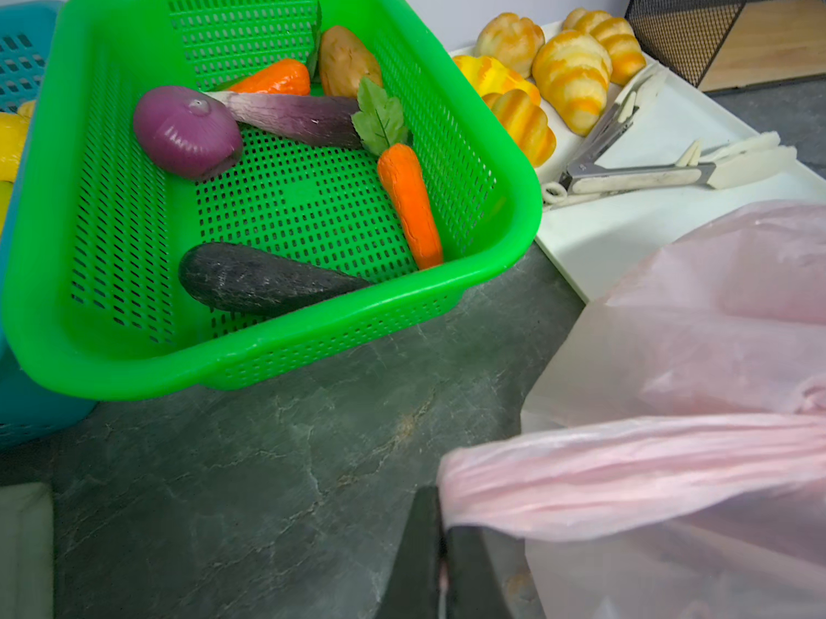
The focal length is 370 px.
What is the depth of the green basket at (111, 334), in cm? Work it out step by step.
True size ≈ 27.4 cm
Edge pixels: (23, 186), (538, 186)
Size in pixels = 538 - 23 = 515 px
Depth = focal length · true size / size in pixels = 370 · 27.4 / 515 = 19.7 cm
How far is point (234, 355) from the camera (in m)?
0.153
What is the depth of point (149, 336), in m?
0.219
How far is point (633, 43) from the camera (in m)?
0.414
